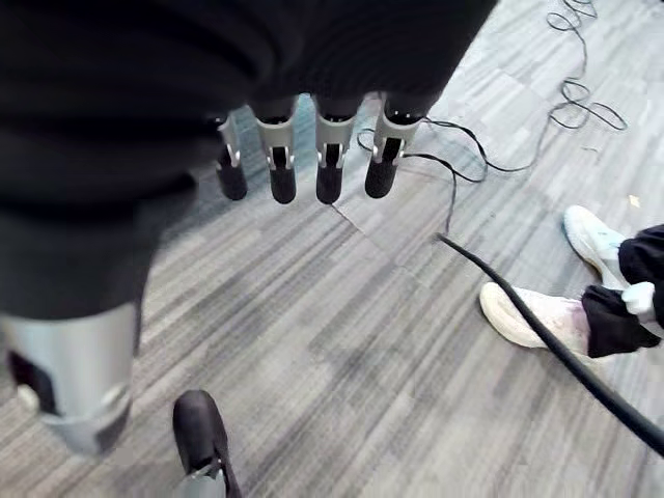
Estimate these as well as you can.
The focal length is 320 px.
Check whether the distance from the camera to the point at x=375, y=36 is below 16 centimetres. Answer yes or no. yes
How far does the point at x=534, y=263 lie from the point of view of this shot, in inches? The depth is 30.1 inches.
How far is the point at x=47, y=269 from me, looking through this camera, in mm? It's roughly 84 millimetres from the lens.
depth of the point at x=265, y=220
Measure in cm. Maybe 71.0 centimetres.
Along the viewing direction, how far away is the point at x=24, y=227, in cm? 7.6 centimetres from the camera.
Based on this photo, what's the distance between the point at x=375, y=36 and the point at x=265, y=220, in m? Best guess: 0.659 metres.
